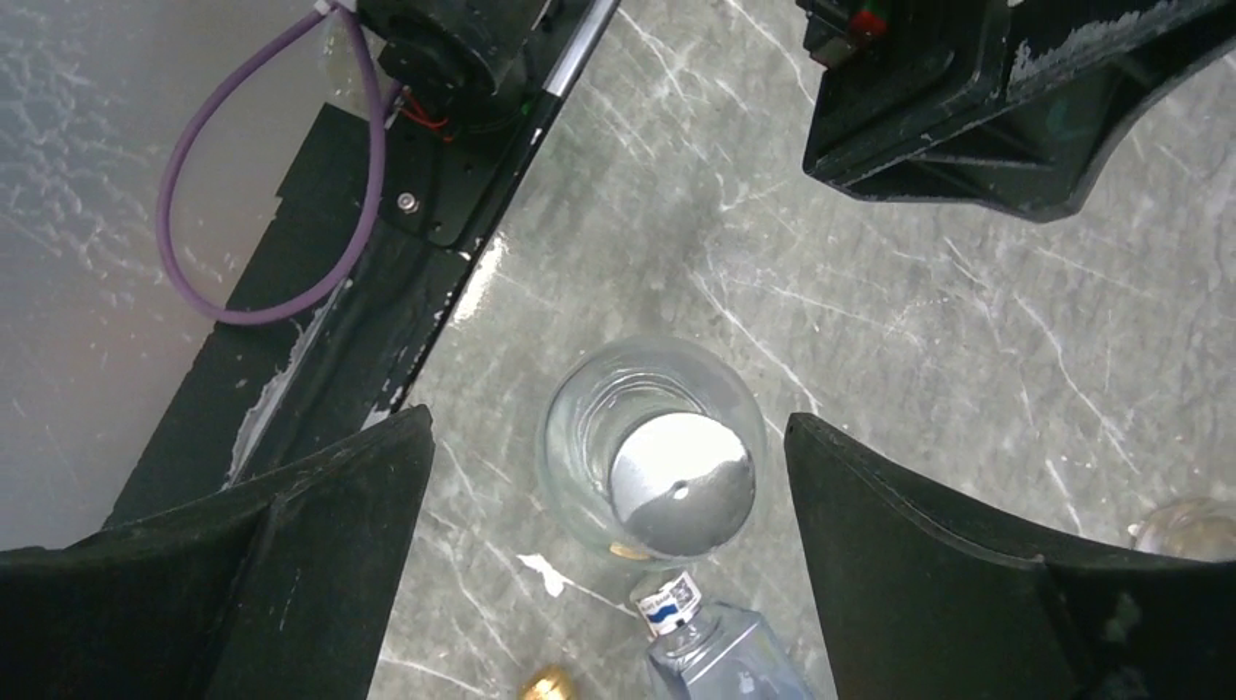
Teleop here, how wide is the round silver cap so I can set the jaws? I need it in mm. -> 32 mm.
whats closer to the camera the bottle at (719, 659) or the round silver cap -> The round silver cap.
